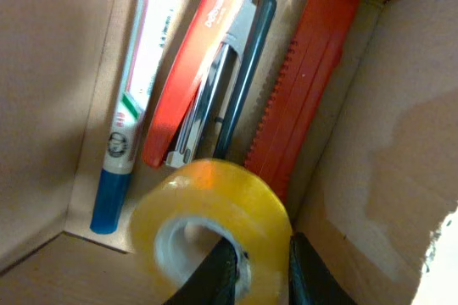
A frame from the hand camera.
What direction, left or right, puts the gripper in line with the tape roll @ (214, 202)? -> Should be left.
